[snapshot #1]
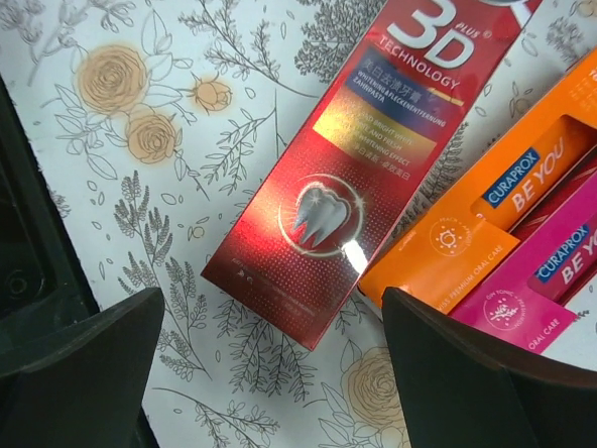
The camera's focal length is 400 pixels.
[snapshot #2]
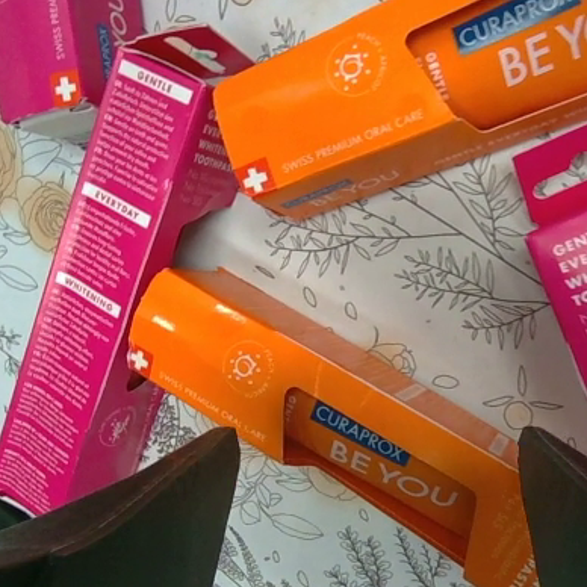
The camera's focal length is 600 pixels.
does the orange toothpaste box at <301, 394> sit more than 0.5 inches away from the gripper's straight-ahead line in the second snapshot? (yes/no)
yes
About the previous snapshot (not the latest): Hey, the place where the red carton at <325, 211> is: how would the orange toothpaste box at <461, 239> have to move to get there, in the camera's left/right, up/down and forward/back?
left by 2.2 inches, up by 0.4 inches and back by 0.1 inches
